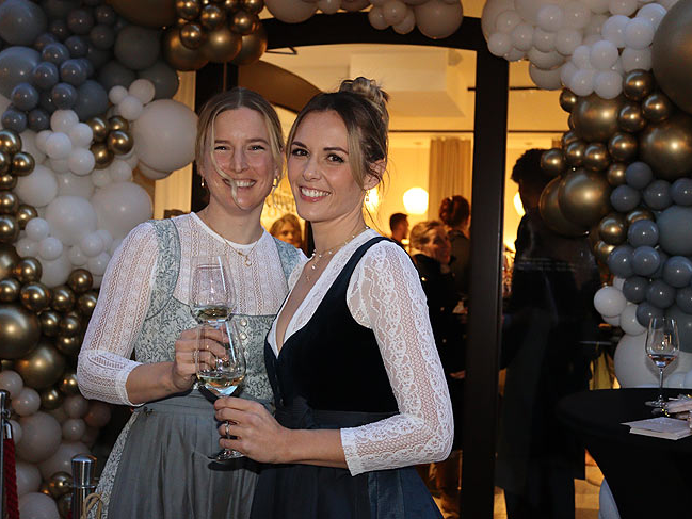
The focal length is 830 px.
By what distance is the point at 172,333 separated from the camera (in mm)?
2093

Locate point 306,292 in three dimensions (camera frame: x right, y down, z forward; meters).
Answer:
(-0.08, 0.07, 1.73)

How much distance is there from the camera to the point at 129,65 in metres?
4.06

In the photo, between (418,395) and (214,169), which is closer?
(418,395)

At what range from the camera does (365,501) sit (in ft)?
5.29

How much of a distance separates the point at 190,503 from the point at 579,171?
241 cm

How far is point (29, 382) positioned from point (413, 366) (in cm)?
278

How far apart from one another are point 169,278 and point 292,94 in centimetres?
315

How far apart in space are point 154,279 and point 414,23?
2.58m

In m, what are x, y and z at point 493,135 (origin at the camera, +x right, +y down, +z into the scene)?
(0.77, -0.65, 4.35)

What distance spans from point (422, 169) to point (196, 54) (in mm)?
2187

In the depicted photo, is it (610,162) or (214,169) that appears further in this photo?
(610,162)

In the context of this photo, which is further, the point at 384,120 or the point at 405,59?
the point at 405,59

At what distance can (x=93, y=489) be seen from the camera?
86.0 inches

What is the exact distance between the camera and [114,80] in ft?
13.2

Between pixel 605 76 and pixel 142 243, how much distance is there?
2252 mm

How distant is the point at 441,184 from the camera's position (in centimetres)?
530

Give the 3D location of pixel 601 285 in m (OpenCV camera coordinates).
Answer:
(1.33, 0.13, 4.32)

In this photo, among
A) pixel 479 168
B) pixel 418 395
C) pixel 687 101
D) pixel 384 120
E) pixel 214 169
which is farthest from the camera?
pixel 479 168

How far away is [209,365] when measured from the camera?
1439mm

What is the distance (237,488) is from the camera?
6.60ft

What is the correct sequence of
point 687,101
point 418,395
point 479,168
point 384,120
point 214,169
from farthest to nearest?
point 479,168
point 687,101
point 214,169
point 384,120
point 418,395

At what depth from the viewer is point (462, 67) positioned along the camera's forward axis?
4488 millimetres
